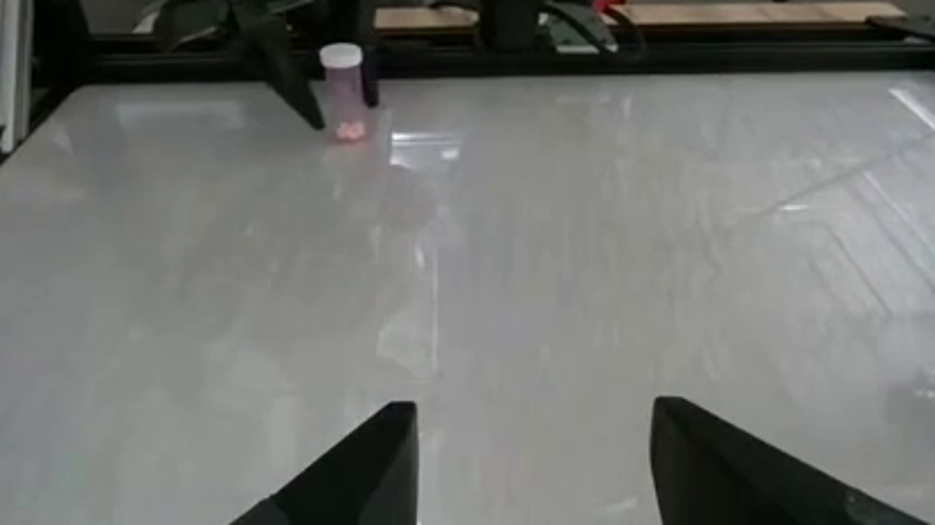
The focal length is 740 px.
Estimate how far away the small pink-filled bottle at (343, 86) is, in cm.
48.6
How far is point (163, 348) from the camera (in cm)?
34.9
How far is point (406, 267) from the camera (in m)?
0.398
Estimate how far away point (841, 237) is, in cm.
41.6
